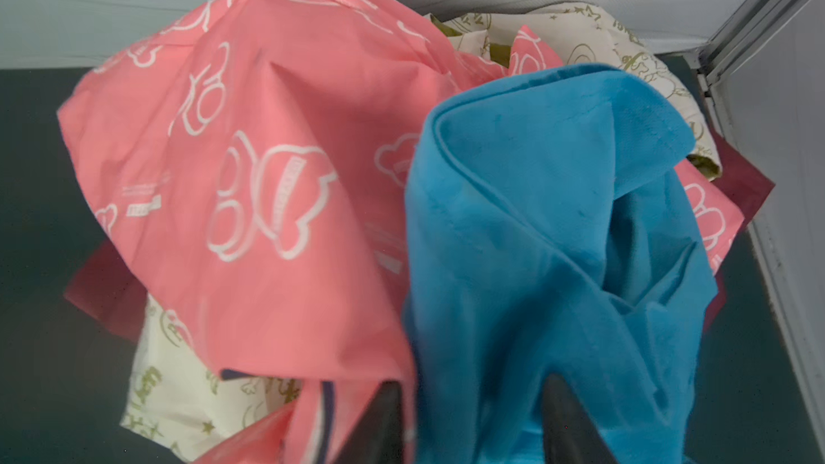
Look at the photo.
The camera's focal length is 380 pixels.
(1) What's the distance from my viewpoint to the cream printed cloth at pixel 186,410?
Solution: Roughly 23.3 cm.
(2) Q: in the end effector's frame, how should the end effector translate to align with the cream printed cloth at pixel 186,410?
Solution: Roughly 16.9 cm to the left and 13.5 cm down.
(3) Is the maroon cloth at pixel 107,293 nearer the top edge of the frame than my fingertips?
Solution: Yes.
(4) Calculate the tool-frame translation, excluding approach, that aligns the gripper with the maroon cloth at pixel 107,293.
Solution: The sideways and vertical offset from the gripper's axis to the maroon cloth at pixel 107,293 is 27.5 cm to the left and 11.9 cm down.
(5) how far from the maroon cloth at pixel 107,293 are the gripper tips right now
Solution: About 34.4 cm straight-line.
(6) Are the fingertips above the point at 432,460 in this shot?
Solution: Yes.
